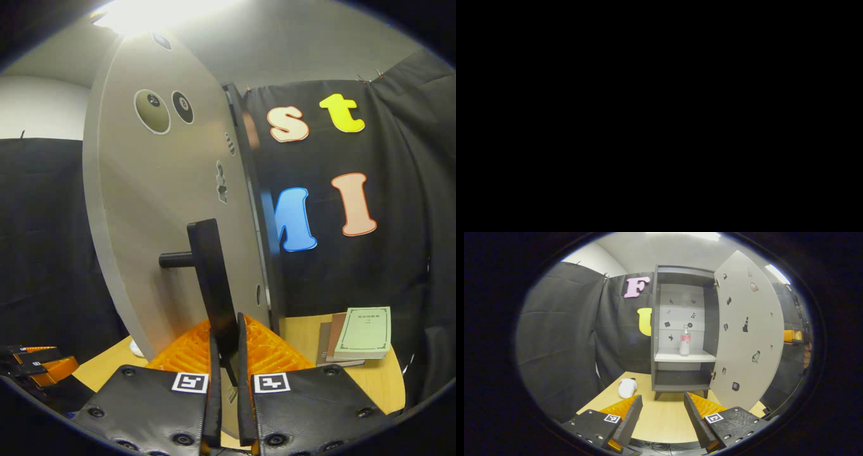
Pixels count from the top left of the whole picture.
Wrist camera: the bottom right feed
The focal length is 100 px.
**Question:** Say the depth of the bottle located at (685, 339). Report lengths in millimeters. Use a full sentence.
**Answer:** The distance from the camera to the bottle located at (685, 339) is 577 millimeters.

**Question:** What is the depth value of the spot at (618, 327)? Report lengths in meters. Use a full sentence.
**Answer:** From the lens, the spot at (618, 327) is about 0.957 meters away.

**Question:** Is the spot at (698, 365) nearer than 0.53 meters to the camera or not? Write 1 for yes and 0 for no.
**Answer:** 0

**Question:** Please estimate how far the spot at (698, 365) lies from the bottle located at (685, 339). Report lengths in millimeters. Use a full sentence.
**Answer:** The distance of the spot at (698, 365) from the bottle located at (685, 339) is about 387 millimeters.

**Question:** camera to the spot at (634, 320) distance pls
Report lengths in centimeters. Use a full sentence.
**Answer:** The spot at (634, 320) sits 94.8 centimeters from the camera.

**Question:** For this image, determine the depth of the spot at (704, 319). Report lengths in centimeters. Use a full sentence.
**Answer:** The depth of the spot at (704, 319) is 73.2 centimeters.

